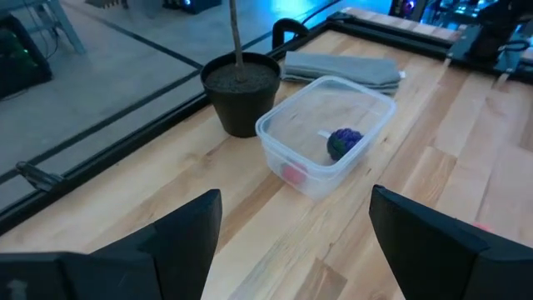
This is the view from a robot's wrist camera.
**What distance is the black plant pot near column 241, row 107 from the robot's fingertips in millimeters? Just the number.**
290

